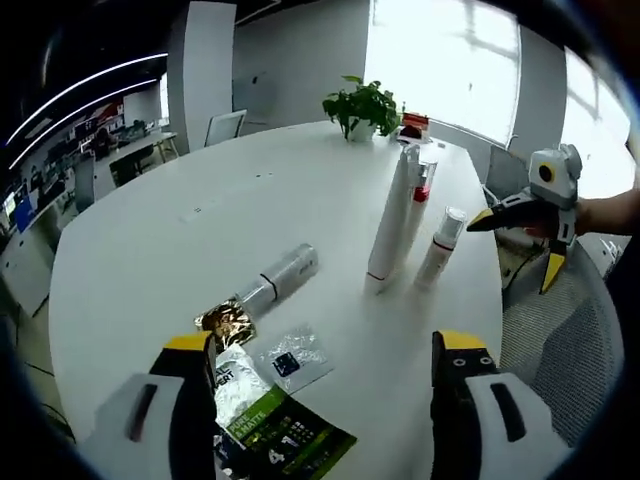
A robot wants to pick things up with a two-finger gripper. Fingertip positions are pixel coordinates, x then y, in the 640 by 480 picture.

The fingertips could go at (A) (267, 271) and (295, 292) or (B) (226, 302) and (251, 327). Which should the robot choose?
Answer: A

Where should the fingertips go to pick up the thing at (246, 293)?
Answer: [[272, 258], [321, 281]]

